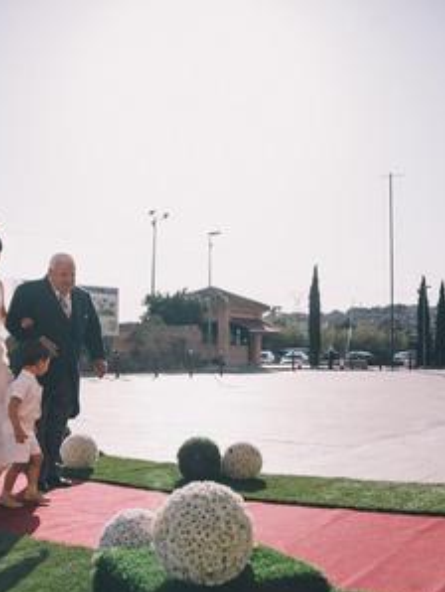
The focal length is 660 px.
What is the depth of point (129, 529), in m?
3.621
